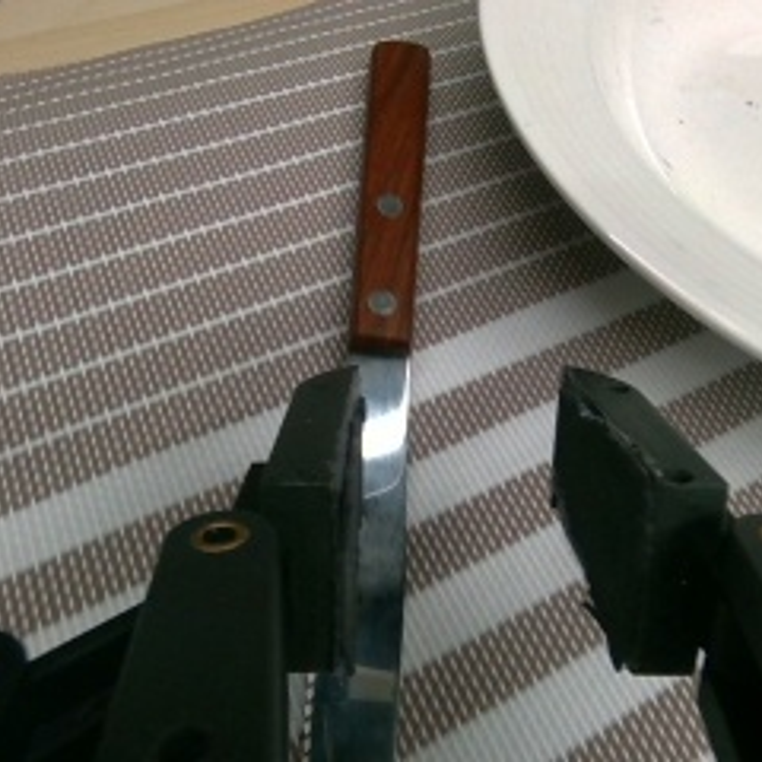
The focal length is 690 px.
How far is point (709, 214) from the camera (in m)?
0.167
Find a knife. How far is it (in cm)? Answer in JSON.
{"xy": [357, 693], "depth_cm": 9.4}
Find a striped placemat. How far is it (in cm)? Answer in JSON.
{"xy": [112, 198], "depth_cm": 16.2}
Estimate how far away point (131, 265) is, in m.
0.153
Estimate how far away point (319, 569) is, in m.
0.072
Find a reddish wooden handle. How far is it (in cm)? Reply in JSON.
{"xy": [398, 100], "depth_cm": 17.5}
